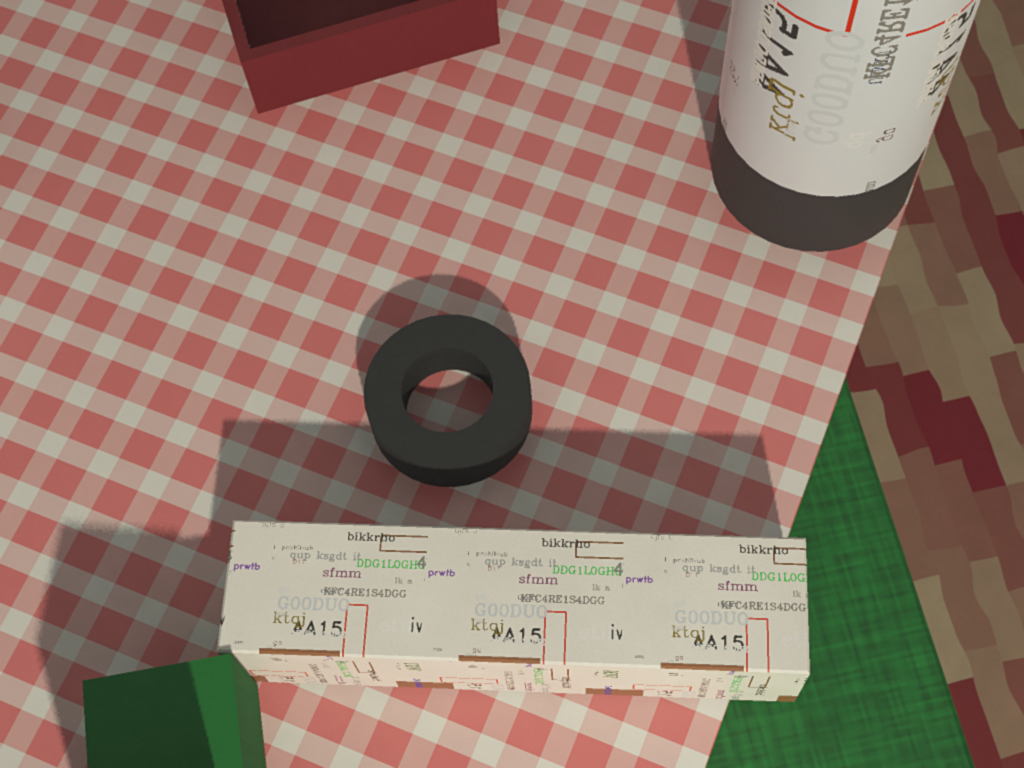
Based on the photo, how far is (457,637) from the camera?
481mm

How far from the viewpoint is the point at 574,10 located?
624 millimetres

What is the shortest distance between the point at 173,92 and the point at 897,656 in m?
0.348

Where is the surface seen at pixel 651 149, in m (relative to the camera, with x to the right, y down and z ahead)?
(0.053, -0.090, 0.596)

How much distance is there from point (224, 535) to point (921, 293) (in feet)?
3.672

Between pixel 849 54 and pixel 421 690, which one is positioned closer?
pixel 849 54

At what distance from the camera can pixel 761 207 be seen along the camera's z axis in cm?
56.1

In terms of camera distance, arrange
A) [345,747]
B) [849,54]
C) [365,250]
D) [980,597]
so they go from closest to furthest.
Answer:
[849,54] < [345,747] < [365,250] < [980,597]

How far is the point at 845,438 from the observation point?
21.50 inches

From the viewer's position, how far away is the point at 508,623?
1.582ft

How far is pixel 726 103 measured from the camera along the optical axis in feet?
1.769

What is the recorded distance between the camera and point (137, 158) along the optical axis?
0.605 metres

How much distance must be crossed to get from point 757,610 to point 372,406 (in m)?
0.150

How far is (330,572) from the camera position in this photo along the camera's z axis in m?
0.491

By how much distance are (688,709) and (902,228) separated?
1134mm

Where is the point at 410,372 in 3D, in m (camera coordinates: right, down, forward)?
(-0.036, -0.004, 0.546)

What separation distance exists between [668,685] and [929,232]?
1.151m

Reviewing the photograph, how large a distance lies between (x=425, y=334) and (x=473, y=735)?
0.456 ft

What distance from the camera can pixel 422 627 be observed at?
1.584 ft

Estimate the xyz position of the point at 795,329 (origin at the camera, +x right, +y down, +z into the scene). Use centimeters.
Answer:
(10.2, -2.0, 56.3)

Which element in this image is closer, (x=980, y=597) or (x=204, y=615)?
(x=204, y=615)

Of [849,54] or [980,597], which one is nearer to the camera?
[849,54]

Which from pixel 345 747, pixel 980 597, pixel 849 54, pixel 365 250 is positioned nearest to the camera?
pixel 849 54
